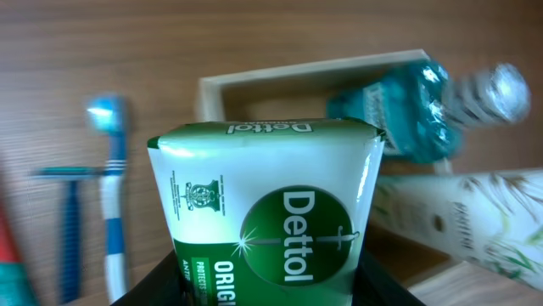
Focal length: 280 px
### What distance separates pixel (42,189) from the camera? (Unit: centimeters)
It's 23.0 centimeters away.

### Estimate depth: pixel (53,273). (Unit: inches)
About 9.1 inches.

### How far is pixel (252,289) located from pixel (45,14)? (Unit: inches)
Just about 11.7 inches.

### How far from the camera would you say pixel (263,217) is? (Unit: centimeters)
6.4 centimeters.

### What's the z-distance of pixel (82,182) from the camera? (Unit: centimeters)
Somewhere near 23.9 centimeters.

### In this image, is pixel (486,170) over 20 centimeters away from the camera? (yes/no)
yes

